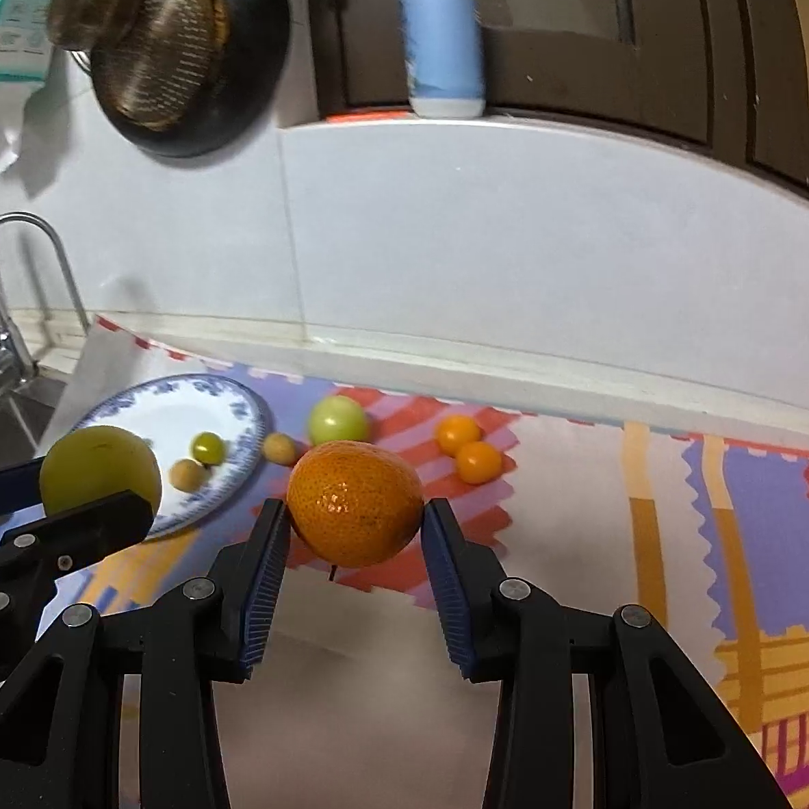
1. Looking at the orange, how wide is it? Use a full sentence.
The physical width of the orange comes out to 4.0 centimetres.
